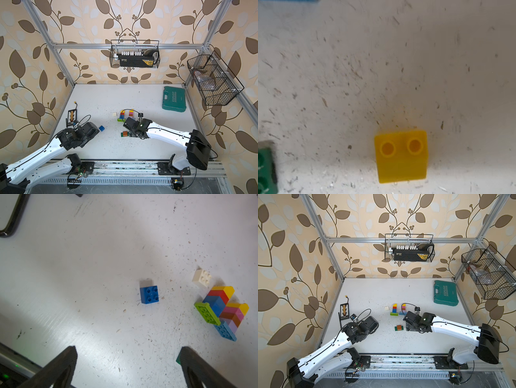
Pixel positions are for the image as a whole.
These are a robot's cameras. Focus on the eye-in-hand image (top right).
- Planning a pinch grasp: is the yellow brick at [400, 157] narrower than the 5cm finger gap? Answer yes or no.
- Yes
- camera to the yellow brick at [400, 157] distance pls
- 15.7cm
